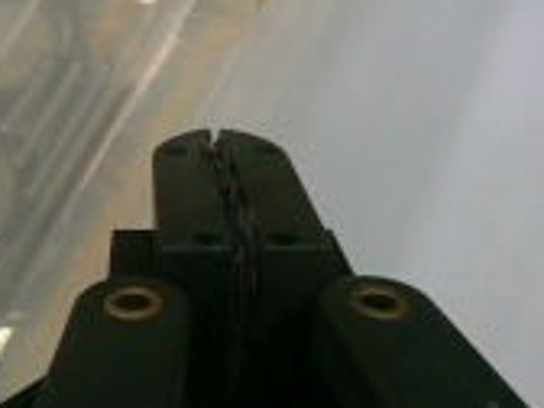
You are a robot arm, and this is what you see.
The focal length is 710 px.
What's the as-the-crow-flies distance from the spot at pixel (x=361, y=270) to the spot at pixel (x=114, y=341)?
(1) 16.8 cm
(2) 47.9 cm
(3) 28.4 cm
(4) 10.0 cm
Answer: 3
Depth of the spot at pixel (x=186, y=153) from the viewer?
(1) 5.8 cm
(2) 11.4 cm
(3) 22.5 cm
Answer: 2
Distance of the spot at pixel (x=374, y=202) from the lens?
(1) 35.6 cm
(2) 25.4 cm
Answer: 1
Estimate depth: the spot at pixel (x=114, y=341).
(1) 6.8 cm
(2) 3.5 cm
(3) 1.8 cm
(4) 13.3 cm
Answer: 1
Quick one: depth of the spot at pixel (x=241, y=27)?
(1) 18.3 cm
(2) 38.9 cm
(3) 26.7 cm
Answer: 2
